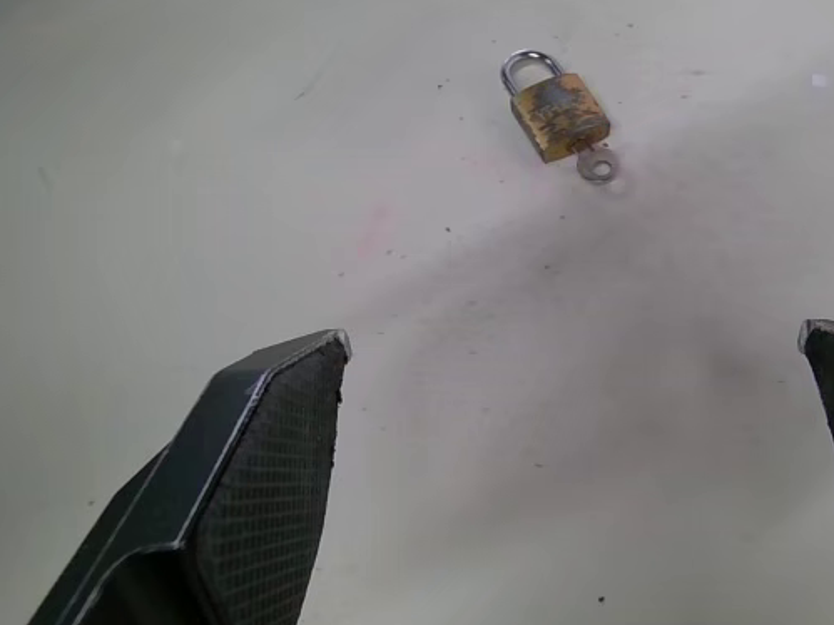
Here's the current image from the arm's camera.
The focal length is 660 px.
### Is the brass padlock too wide to fit in a gripper that opens to 1 centimeter?
Yes

### What is the camera-frame offset (left/right, up/down, forward/back) of the silver shackle seen at <527, 55> relative to the brass padlock seen at <557, 111>?
0.9 centimeters left, 2.6 centimeters up and 2.2 centimeters forward

